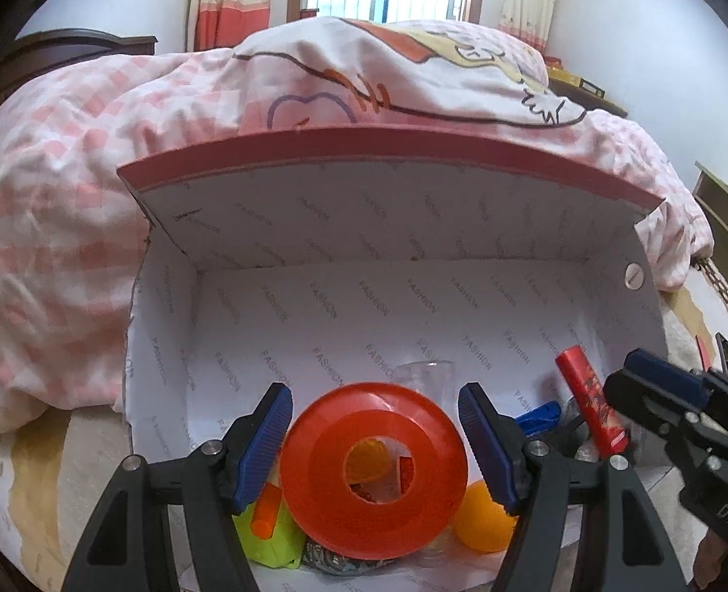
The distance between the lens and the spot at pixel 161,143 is 11.7 cm.
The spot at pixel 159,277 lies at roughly 11.5 cm from the camera.
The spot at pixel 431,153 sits 9.8 cm from the camera.
